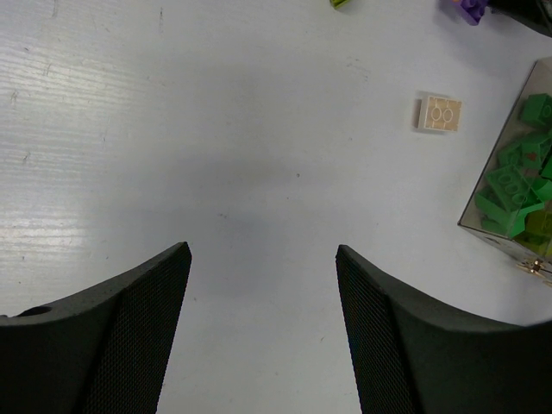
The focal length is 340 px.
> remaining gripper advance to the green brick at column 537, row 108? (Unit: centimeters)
25 centimeters
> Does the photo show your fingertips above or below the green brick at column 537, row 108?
Below
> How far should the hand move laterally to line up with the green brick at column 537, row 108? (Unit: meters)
Right by 0.30 meters
